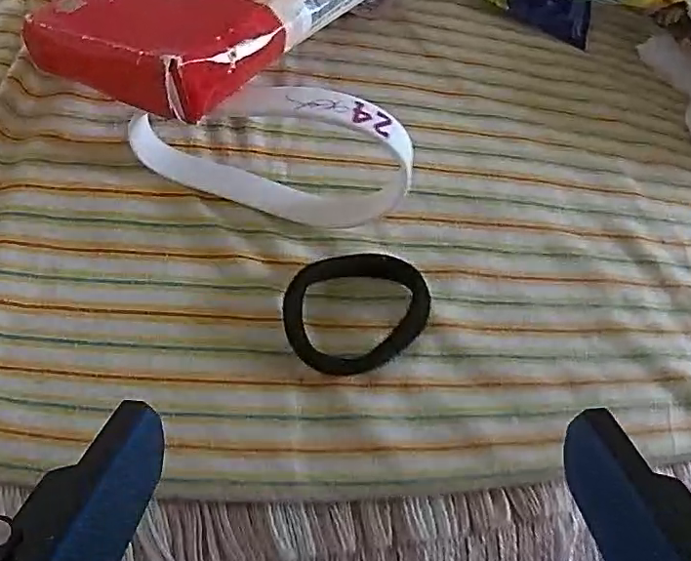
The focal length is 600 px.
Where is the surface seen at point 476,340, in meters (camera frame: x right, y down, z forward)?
(0.039, 0.018, 0.177)

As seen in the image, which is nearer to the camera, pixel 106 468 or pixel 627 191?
pixel 106 468

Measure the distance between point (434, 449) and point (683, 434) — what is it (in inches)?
3.63

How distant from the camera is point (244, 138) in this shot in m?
0.188

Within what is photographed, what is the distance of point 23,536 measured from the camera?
0.071 m

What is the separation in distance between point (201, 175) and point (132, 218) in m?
0.025

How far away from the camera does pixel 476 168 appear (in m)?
0.200

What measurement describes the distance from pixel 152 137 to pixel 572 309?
14.5 cm

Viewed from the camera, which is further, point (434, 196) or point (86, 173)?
point (434, 196)

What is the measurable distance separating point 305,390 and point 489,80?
14.0 centimetres

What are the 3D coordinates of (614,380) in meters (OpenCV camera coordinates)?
(0.087, 0.034, 0.181)

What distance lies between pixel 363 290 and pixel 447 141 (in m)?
0.065

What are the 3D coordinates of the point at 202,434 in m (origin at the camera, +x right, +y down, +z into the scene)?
(-0.037, 0.040, 0.151)

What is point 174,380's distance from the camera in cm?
15.6

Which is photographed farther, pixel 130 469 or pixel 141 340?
pixel 141 340

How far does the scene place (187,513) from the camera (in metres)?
0.145

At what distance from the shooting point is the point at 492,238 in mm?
192

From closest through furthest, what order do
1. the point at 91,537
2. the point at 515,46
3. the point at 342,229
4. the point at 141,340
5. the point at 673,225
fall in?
1. the point at 91,537
2. the point at 141,340
3. the point at 342,229
4. the point at 673,225
5. the point at 515,46

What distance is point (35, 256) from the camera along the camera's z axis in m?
0.159

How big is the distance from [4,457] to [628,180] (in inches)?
9.09

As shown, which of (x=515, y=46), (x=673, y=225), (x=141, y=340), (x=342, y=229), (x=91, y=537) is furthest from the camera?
(x=515, y=46)

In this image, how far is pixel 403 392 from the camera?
0.545 feet

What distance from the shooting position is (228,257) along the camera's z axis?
0.564ft
